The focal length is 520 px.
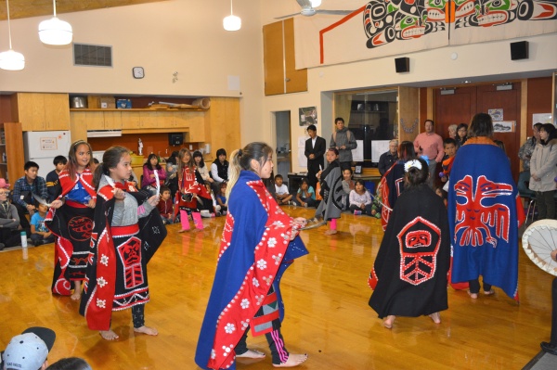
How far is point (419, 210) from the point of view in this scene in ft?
11.8

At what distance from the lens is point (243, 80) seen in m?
12.2

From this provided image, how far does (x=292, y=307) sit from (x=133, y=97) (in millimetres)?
7939

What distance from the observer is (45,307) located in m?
4.57

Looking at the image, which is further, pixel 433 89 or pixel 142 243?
pixel 433 89

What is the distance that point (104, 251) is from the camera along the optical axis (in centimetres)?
353

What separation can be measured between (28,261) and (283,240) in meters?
4.68

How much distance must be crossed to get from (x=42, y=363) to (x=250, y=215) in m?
1.38

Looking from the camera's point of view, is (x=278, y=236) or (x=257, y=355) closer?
(x=278, y=236)

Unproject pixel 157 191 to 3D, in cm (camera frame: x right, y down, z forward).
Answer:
(-85, 5, 363)

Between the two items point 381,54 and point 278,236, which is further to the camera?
point 381,54

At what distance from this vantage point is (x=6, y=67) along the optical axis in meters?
6.89

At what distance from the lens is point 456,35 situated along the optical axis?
8266mm

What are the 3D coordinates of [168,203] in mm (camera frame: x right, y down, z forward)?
(-1881, 317, 8836)

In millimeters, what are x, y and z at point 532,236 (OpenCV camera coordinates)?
(1640, 336, 3338)

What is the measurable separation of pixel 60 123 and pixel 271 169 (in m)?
7.59

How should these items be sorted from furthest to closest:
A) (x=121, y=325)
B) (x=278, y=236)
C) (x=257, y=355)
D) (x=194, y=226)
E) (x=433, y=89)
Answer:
(x=433, y=89), (x=194, y=226), (x=121, y=325), (x=257, y=355), (x=278, y=236)

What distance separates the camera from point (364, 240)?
677 cm

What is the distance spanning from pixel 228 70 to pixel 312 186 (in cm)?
379

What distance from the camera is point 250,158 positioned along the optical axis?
3.06 metres

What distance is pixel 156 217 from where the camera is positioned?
3.91 meters

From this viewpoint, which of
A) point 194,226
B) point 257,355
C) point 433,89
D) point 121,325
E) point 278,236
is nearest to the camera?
point 278,236

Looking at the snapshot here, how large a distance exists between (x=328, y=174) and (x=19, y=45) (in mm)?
5974
